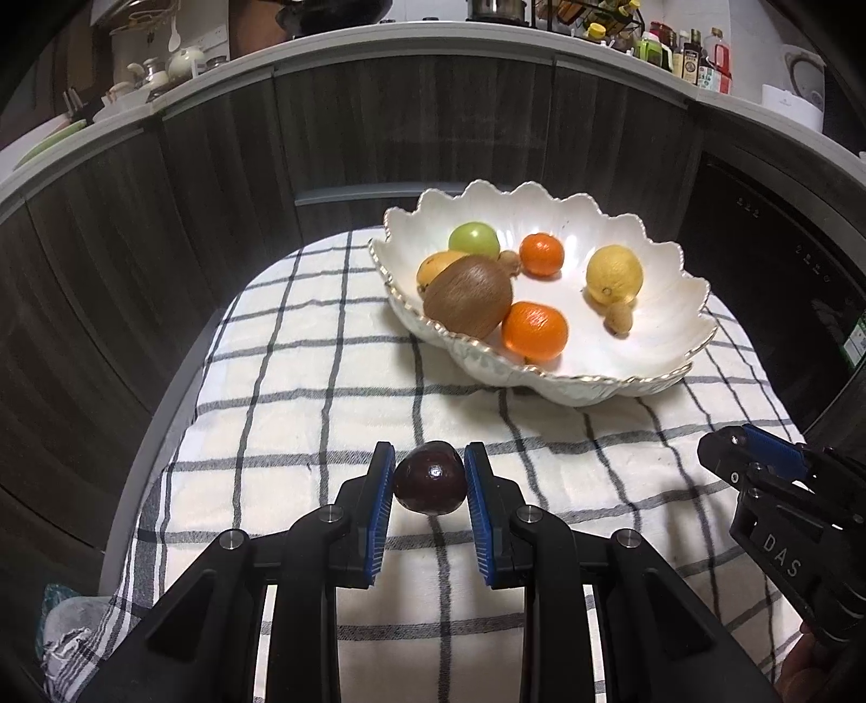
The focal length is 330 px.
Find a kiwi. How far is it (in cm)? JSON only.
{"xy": [468, 295], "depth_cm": 20.1}
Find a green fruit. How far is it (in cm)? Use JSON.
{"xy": [474, 241], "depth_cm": 27.9}
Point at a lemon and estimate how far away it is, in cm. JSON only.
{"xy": [615, 273], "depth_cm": 24.2}
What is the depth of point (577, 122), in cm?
52.4
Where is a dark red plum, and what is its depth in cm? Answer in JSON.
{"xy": [431, 483], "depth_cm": 10.4}
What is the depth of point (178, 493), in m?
0.165
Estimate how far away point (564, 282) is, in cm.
30.0
